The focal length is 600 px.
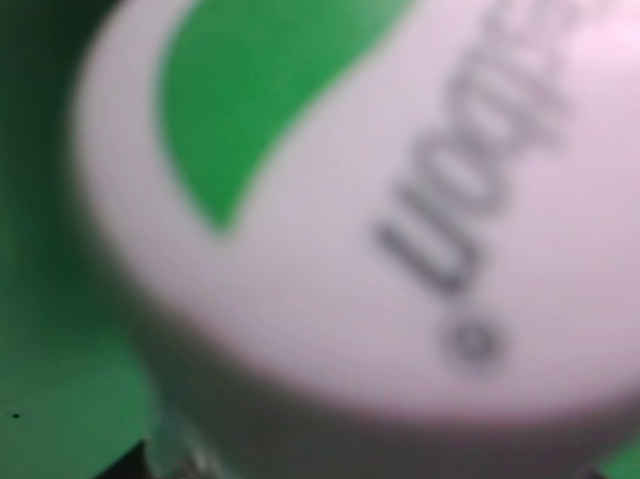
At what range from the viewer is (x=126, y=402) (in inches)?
14.82

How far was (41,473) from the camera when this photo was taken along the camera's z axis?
1.173ft

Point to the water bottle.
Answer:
(414,187)

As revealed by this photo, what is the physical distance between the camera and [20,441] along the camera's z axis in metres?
0.37

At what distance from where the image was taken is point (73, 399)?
378mm

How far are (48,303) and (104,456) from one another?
0.361 ft

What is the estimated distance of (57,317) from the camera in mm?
403

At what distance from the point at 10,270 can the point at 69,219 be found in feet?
0.17

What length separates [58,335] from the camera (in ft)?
1.30

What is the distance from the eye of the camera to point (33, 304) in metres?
0.41

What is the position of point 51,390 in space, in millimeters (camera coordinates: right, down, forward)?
(-164, 93, 381)

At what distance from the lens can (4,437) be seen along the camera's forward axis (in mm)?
367

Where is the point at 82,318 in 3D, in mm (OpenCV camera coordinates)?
(-155, 51, 403)

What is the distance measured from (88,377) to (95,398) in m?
0.01
